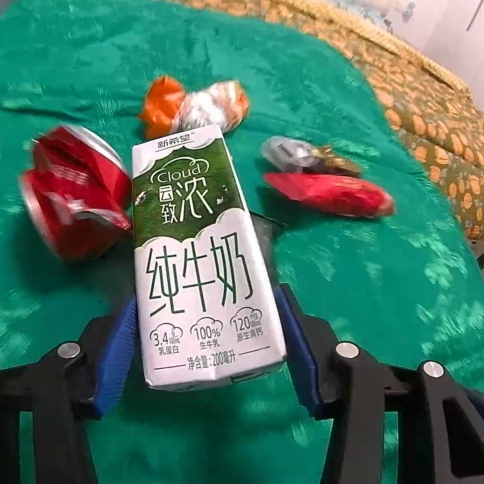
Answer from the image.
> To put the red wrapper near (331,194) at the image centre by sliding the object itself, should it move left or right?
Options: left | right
left
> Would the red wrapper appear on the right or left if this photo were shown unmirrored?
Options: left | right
right
